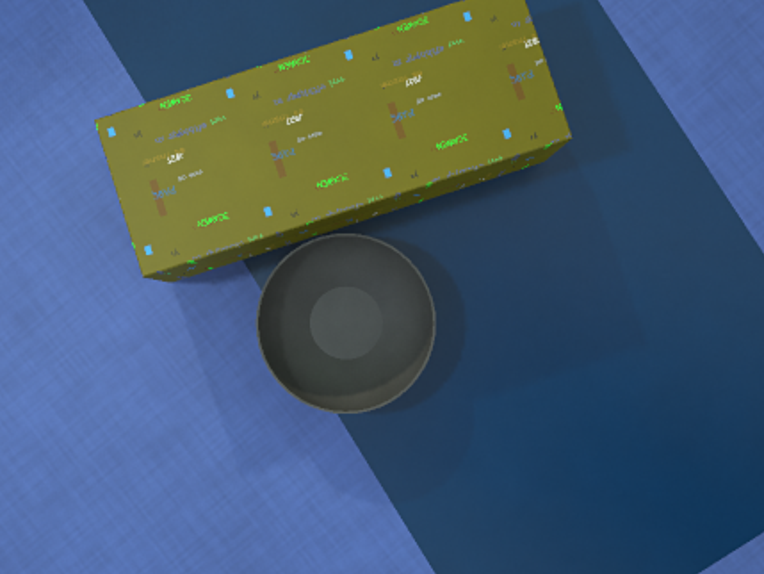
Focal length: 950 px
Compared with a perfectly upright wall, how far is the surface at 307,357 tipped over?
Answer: 57°
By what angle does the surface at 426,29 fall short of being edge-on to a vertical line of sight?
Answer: 90°
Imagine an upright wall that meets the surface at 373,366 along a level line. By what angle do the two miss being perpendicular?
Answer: 33°
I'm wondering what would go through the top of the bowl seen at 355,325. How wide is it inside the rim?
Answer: 103 millimeters
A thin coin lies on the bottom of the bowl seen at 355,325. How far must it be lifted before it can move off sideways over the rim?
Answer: 37 millimeters
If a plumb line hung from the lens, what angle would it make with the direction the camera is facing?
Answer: 2°
